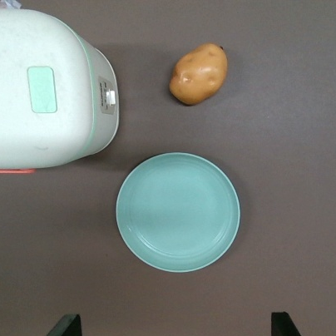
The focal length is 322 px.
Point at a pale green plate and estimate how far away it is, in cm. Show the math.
Pixel: (178, 212)
Edge pixels: (116, 212), (240, 212)
Size in the image = 240 − 116 = 124 px
True size ≈ 20.0 cm
Depth = focal length × true size / size in the image = 322 × 20.0 / 124 = 51.9 cm
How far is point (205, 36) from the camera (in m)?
0.473
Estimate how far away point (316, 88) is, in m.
0.487
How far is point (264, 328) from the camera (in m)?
0.579
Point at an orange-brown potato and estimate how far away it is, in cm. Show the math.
Pixel: (198, 74)
Edge pixels: (170, 92), (226, 57)
Size in the image = √((226 − 170)² + (92 − 57)²) = 66 px
True size ≈ 9.0 cm
Depth = focal length × true size / size in the image = 322 × 9.0 / 66 = 43.9 cm
